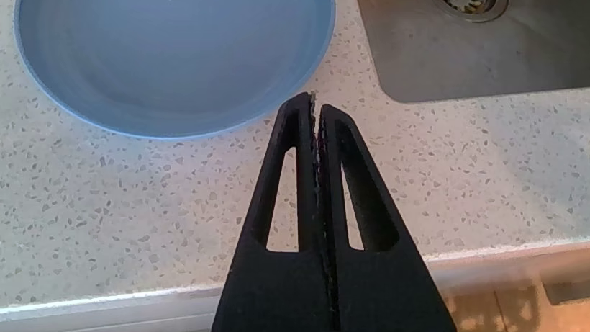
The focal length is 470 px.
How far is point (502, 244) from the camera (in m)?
0.258
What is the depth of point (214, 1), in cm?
31.4
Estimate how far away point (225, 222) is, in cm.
25.1
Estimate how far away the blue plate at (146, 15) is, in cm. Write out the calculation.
True size ≈ 19.1 cm
Endpoints: (14, 15), (334, 15)
Apparent size = 334 - 14 = 320 px
Distance from the camera = focal length × true size / apparent size = 470 × 19.1 / 320 = 28.1 cm
